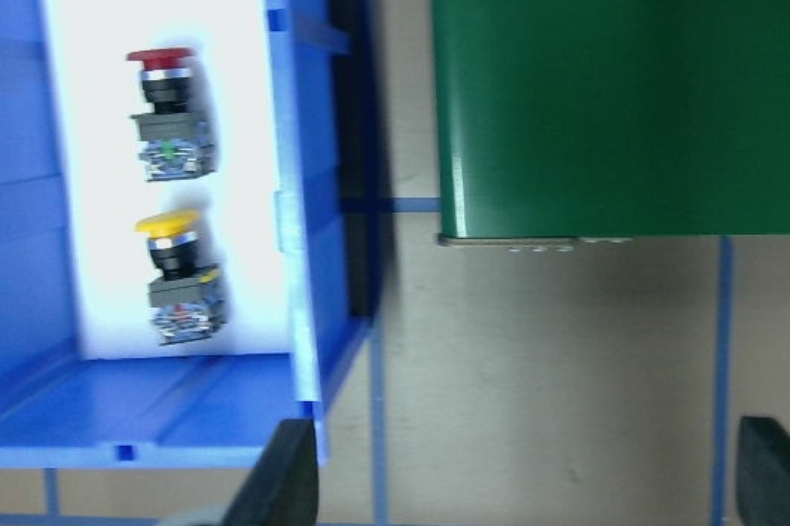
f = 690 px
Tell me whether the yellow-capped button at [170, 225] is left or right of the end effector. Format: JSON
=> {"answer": "left"}
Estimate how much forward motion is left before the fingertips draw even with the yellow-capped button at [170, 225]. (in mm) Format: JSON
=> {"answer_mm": 255}
